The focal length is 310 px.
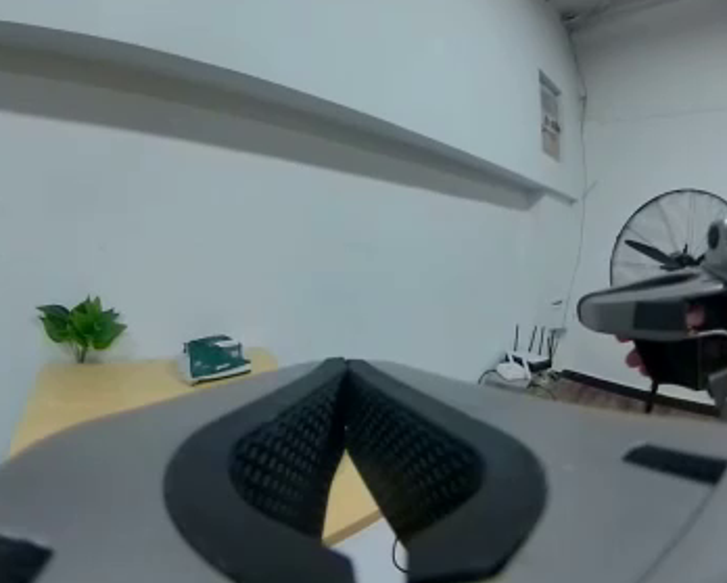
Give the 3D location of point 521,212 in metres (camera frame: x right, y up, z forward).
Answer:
(1.057, 0.486, 1.942)

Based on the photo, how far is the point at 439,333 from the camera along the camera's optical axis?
1.565 meters

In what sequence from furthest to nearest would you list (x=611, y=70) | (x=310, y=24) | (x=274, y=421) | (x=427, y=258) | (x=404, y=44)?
(x=611, y=70), (x=427, y=258), (x=404, y=44), (x=310, y=24), (x=274, y=421)

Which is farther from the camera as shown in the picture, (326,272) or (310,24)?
(326,272)

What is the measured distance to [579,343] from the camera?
94.92 inches

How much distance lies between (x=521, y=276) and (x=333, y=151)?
164.6 centimetres

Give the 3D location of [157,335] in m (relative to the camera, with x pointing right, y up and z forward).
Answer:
(-0.551, -0.144, 0.784)

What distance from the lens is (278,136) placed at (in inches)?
33.70

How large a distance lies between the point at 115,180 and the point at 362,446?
857 mm

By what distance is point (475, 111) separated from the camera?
1196 mm

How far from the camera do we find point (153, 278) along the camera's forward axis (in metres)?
0.744

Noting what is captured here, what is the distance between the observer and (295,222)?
37.98 inches

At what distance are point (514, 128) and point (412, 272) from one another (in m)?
0.986

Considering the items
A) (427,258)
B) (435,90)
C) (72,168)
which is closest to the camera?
(72,168)

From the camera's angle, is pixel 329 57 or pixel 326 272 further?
pixel 326 272

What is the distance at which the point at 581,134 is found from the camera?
2.212 metres

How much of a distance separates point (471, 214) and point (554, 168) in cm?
91.0

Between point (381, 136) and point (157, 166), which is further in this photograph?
point (381, 136)

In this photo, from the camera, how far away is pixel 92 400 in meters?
0.563

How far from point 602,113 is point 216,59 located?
3.009 meters

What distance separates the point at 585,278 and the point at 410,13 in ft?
7.854

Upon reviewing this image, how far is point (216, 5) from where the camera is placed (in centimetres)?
49.9

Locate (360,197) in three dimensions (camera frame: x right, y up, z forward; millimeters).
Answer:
(-10, 336, 1099)
